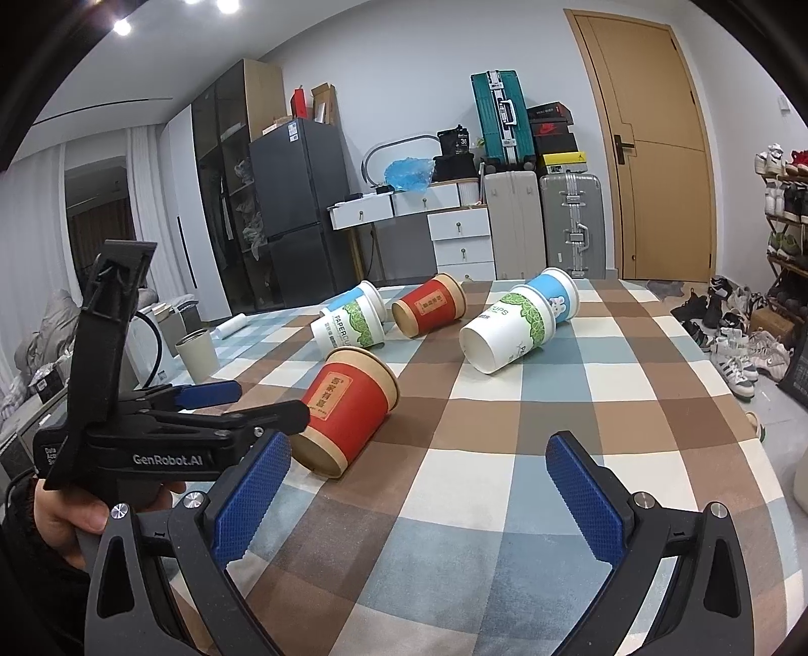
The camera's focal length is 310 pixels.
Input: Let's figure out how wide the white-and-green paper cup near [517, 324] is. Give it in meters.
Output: 0.058 m
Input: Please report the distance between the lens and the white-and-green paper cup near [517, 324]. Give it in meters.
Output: 0.288 m
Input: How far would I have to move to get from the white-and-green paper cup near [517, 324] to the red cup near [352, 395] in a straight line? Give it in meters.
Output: 0.169 m
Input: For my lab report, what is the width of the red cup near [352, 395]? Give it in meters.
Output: 0.060 m
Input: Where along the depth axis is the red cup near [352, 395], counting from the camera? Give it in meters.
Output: 0.217 m
